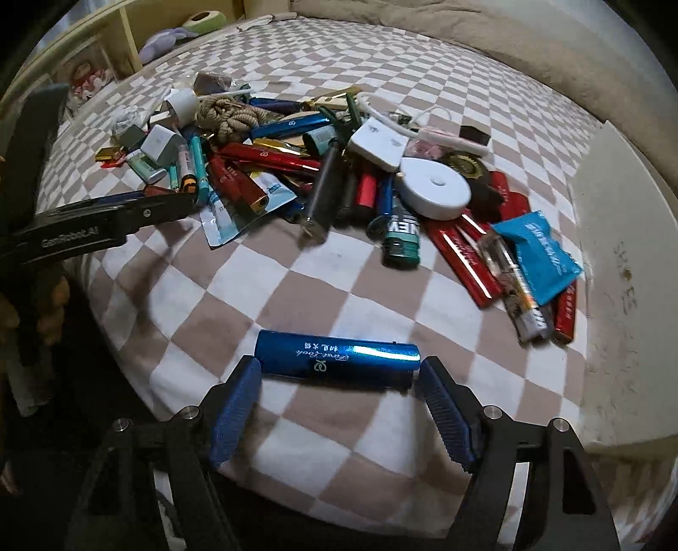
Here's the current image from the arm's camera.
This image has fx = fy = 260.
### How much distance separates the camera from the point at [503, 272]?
I'd say 0.145 metres.

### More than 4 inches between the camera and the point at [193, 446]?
nope

